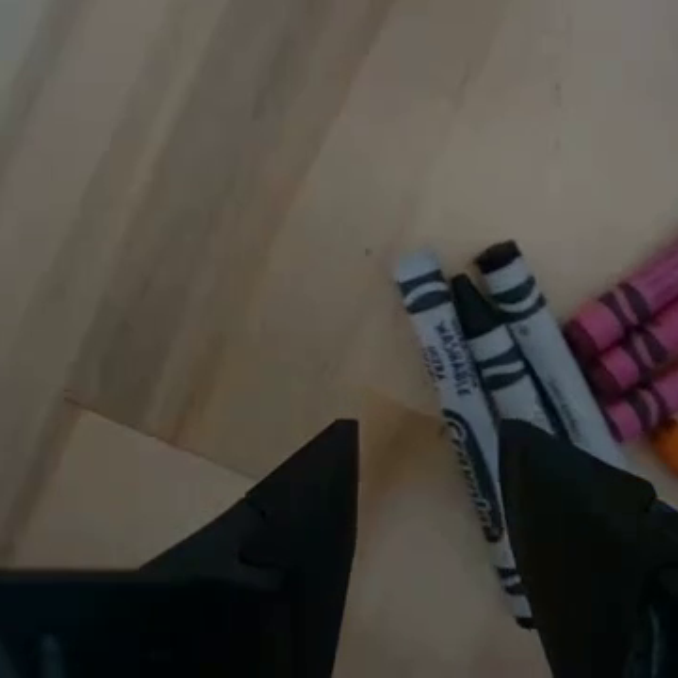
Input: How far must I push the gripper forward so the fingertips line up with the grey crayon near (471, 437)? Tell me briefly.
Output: The approach depth from the fingertips to the grey crayon near (471, 437) is about 0.8 cm.
